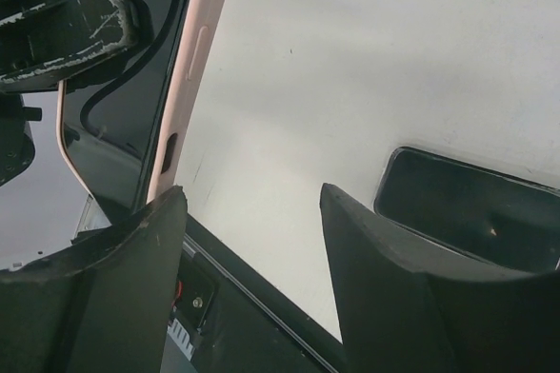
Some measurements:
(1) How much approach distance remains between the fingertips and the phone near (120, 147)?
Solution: About 0.012 metres along the axis.
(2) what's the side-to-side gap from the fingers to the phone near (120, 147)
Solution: Roughly 0.052 metres left for the phone near (120, 147).
